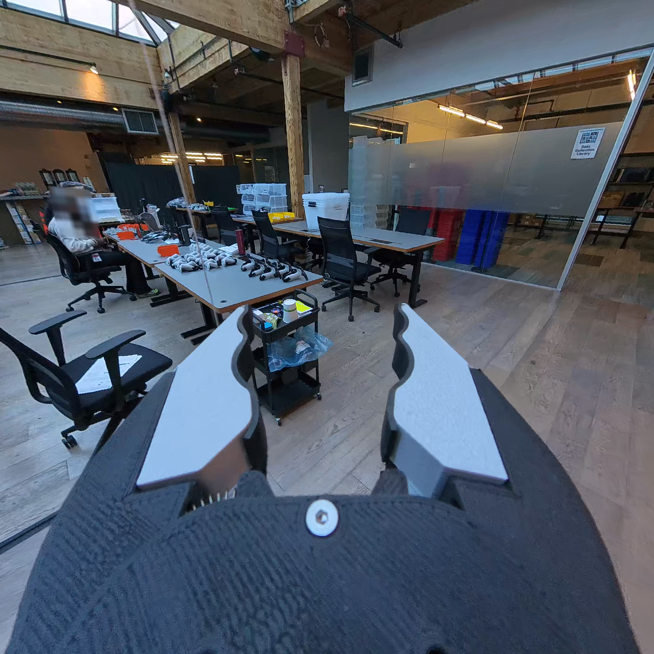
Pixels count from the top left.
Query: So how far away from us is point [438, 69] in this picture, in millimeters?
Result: Roughly 3726 mm.
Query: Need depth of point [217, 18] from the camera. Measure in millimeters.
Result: Close to 3104 mm.
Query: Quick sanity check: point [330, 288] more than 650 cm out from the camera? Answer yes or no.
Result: No
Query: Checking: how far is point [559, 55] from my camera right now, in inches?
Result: Roughly 114.9 in.
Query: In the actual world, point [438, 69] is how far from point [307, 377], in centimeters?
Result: I'd say 456.2 cm.
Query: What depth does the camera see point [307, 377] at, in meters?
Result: 1.942 m, roughly.
